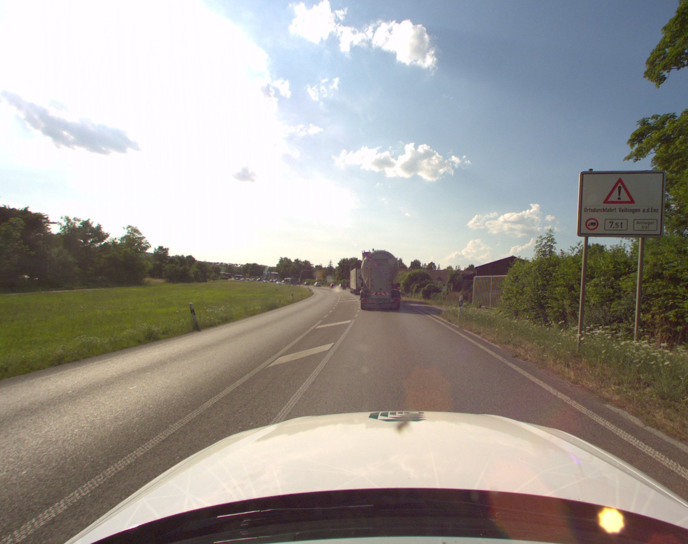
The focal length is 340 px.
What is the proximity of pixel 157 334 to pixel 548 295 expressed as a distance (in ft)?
44.3

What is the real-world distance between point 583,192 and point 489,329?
5294 mm

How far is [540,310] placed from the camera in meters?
12.0

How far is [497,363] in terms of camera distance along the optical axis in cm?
610

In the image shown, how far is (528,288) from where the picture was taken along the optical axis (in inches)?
532

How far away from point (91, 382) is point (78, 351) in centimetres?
366

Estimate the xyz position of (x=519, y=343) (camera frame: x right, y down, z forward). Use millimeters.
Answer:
(4319, 1728, 7663)

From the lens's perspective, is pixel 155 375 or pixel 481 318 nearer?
pixel 155 375

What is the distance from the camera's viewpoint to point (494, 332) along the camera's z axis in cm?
929

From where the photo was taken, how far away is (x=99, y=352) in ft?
30.4

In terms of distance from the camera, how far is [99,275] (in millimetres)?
79720

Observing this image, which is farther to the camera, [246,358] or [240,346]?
[240,346]

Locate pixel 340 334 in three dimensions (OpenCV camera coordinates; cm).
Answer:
(-3, 195, 1057)

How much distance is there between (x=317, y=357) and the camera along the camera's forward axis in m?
7.30

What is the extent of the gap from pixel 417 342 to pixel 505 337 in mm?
2477

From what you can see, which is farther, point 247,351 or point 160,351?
point 160,351

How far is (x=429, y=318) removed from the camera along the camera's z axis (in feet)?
49.4

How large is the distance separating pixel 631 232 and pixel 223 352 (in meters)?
9.20

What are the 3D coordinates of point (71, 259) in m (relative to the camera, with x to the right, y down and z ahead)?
(-42.98, -1.73, 61.39)

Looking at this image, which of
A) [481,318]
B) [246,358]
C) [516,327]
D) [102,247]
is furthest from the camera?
[102,247]

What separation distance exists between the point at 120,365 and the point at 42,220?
235ft

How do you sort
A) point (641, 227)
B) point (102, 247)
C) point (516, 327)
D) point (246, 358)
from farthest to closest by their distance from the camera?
point (102, 247) → point (516, 327) → point (246, 358) → point (641, 227)

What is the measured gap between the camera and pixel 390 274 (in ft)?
68.8
